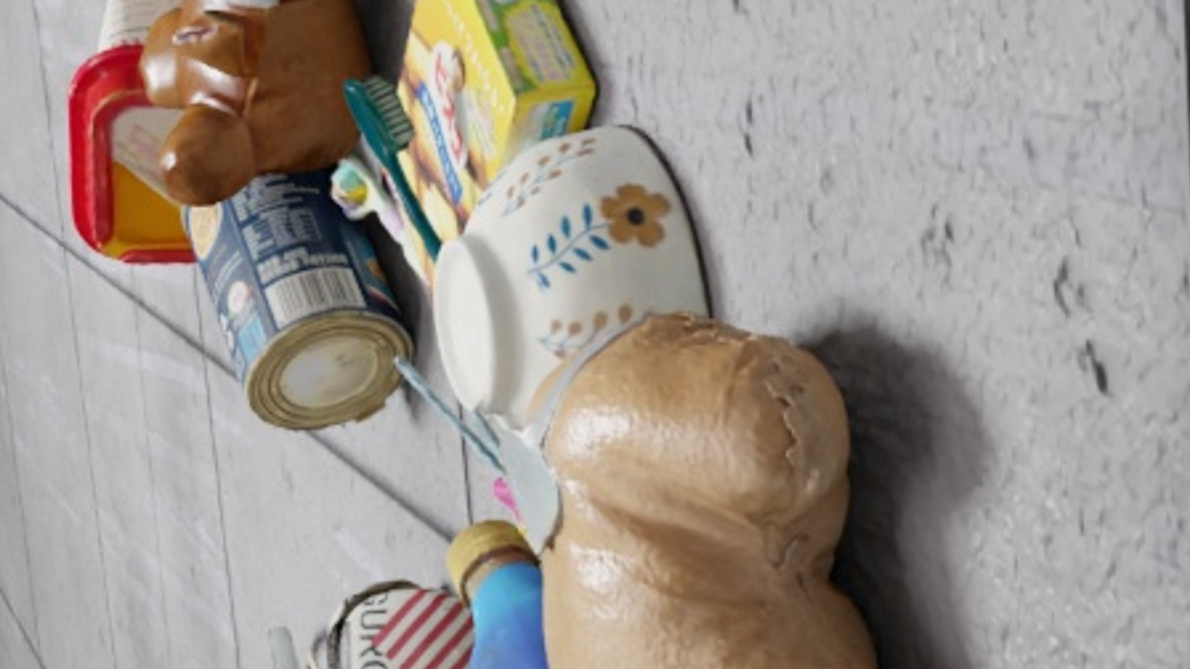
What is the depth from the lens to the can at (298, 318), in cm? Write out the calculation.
Edges: (261, 176), (355, 422)
Real span across the view ≈ 11.4 cm
Apparent span = √((355 - 261)² + (422 - 176)²) = 263 px
Focal length ≈ 2440 px
Distance from the camera = focal length · real span / apparent span = 2440 · 11.4 / 263 = 105.8 cm
